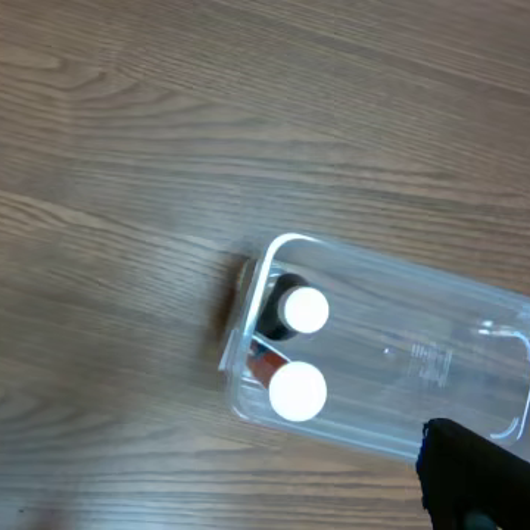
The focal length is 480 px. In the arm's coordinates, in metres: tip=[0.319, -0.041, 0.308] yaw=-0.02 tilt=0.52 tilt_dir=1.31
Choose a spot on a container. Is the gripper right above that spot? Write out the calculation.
Container: pixel (436, 346)
Where the gripper would land: (143, 321)
Gap right in the picture ~ 0.270 m
Gap up in the picture ~ -0.024 m
Picture right, in the arm's axes = (cos(yaw), sin(yaw)) = (cos(-0.02), sin(-0.02)) = (1.000, -0.020)
Picture up, in the arm's axes = (-sin(yaw), cos(yaw)) = (0.020, 1.000)
Move = gap right * picture right + gap up * picture up = 0.270 * (1.000, -0.020) + (-0.024) * (0.020, 1.000) = (0.270, -0.029) m
New position = tip + move = (0.319, -0.041) + (0.270, -0.029) = (0.589, -0.070) m
Length of the move = sqrt(0.270**2 + (-0.029)**2) = 0.272 m
Lined up (within 0.02 m)? 0.272 >= 0.02, so no
